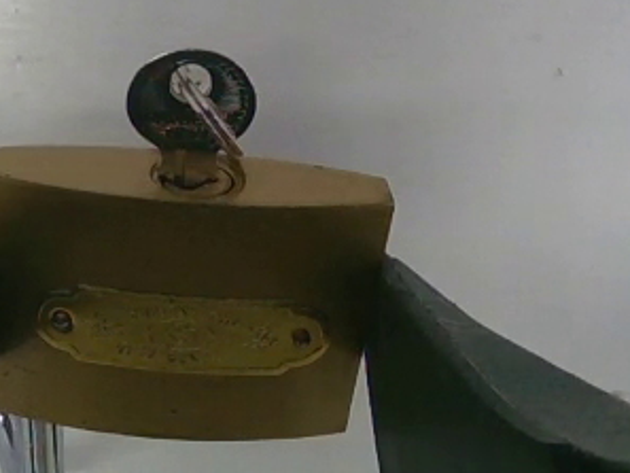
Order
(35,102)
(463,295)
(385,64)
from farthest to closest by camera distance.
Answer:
(463,295) → (385,64) → (35,102)

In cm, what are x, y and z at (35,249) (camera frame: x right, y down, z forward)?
(-4.5, 0.2, 13.0)

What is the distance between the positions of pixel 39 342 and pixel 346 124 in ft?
0.362

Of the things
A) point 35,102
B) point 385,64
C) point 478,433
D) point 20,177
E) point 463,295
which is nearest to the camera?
point 478,433

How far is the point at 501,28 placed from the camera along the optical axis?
22.4cm

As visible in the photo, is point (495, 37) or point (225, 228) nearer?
point (225, 228)

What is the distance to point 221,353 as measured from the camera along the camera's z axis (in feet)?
0.455

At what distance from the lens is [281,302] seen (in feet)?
0.449

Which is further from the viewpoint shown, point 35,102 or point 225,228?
point 35,102

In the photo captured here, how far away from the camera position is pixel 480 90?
0.227m

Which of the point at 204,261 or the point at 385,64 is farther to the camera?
the point at 385,64

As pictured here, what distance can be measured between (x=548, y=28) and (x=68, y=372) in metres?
0.157

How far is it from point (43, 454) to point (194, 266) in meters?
0.066

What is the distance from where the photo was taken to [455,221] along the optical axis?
23.5cm

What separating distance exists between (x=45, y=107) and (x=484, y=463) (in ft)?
0.491

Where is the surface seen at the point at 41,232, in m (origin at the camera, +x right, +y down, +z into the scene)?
(-0.044, -0.001, 0.129)

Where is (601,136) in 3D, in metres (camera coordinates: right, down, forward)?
(0.078, -0.028, 0.240)

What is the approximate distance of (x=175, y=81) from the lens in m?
0.132

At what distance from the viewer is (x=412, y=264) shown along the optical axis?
9.28 inches

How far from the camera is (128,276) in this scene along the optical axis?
0.132 meters

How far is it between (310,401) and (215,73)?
0.059 meters

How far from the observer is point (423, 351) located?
4.24 inches
